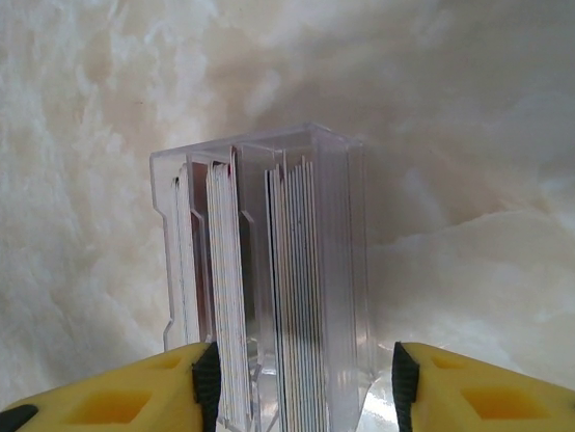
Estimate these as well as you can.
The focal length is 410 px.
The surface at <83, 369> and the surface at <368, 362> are 268mm apart.
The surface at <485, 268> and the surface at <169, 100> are 189mm apart.
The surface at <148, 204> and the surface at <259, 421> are 168mm apart.
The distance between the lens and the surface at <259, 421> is 130mm.
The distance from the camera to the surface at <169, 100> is 237mm.
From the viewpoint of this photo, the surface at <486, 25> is 132mm away.
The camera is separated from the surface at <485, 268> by 140mm.
